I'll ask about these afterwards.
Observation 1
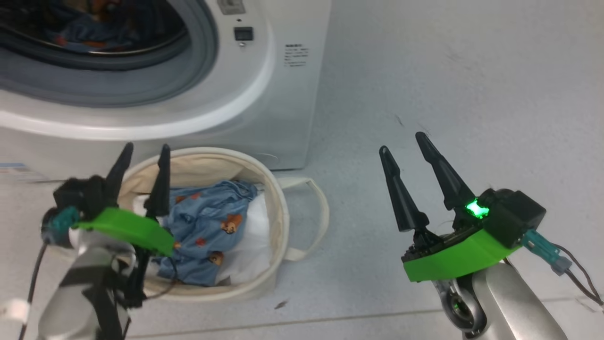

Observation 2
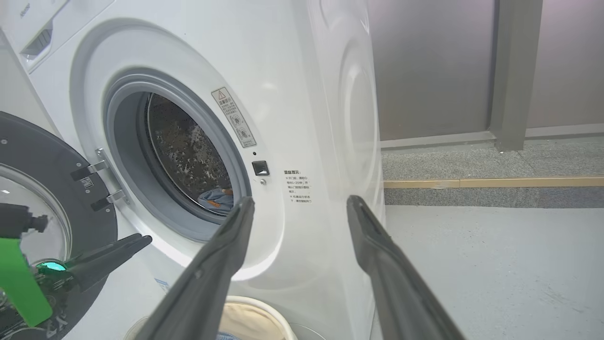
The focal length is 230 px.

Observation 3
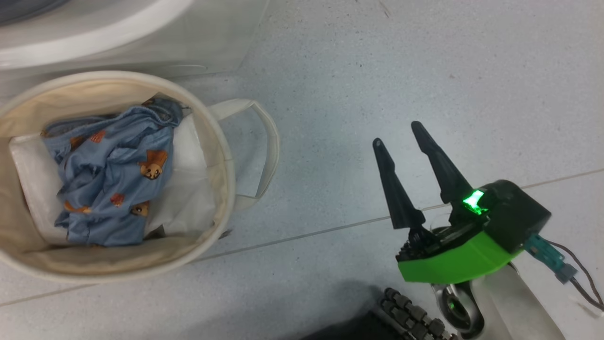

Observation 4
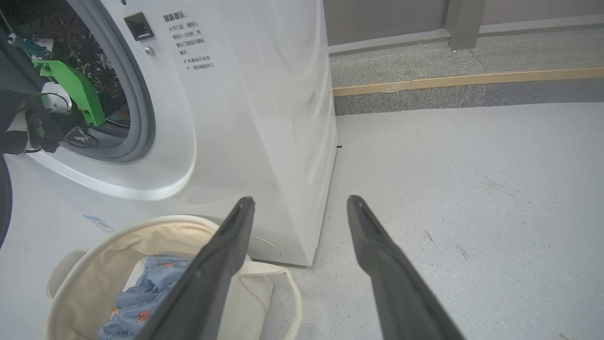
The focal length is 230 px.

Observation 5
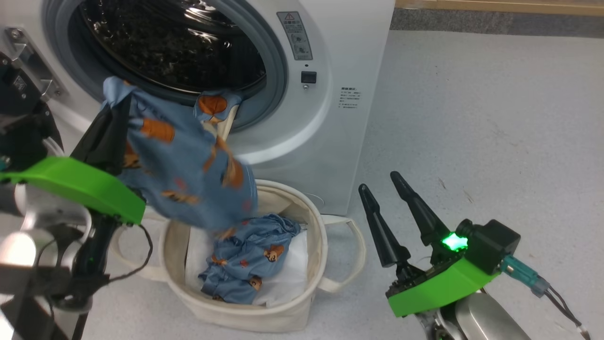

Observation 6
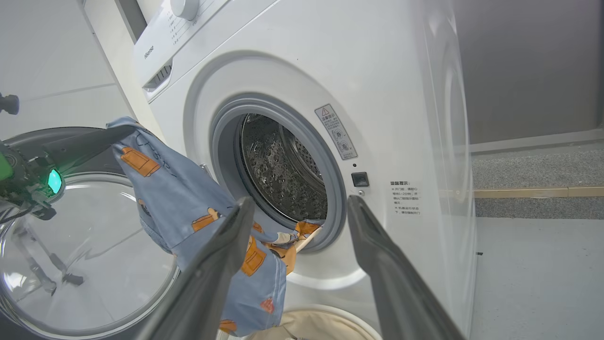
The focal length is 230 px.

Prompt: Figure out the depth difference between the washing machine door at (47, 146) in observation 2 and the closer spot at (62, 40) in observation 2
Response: approximately 5.7 cm

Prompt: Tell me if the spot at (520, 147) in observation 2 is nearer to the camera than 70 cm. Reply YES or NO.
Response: NO

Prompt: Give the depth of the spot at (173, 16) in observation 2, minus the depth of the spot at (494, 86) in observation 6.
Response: -62.7 cm

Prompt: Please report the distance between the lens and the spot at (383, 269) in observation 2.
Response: approximately 7.3 cm

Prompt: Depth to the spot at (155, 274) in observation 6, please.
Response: approximately 48.4 cm

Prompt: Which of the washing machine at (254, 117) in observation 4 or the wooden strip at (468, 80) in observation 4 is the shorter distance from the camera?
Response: the washing machine

